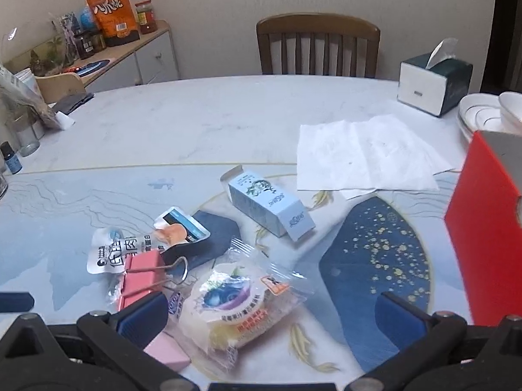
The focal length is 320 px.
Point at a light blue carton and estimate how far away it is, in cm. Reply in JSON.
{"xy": [272, 205], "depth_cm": 29.2}
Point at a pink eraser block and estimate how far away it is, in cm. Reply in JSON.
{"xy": [170, 352], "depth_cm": 21.4}
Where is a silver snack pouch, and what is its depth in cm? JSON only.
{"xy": [120, 253], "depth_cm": 26.2}
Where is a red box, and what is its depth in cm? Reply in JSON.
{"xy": [510, 253], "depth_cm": 18.0}
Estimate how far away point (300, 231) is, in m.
0.293
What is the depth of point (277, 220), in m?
0.288
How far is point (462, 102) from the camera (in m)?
0.387
